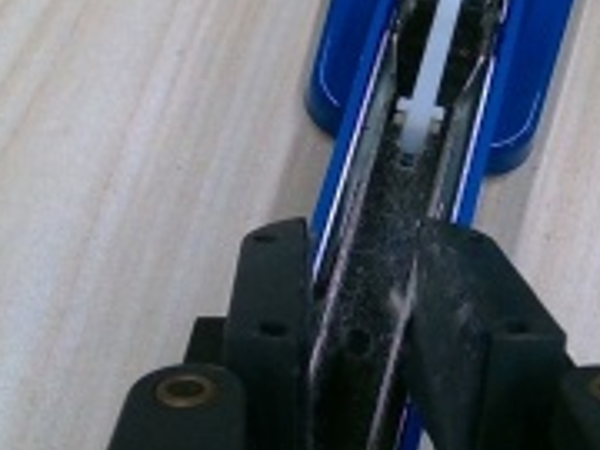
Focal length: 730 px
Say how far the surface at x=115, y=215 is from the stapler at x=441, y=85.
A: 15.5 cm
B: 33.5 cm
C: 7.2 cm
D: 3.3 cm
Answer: C
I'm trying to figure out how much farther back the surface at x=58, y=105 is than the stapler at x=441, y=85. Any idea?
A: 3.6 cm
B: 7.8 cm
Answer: A
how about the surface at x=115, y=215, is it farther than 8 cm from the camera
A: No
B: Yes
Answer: B
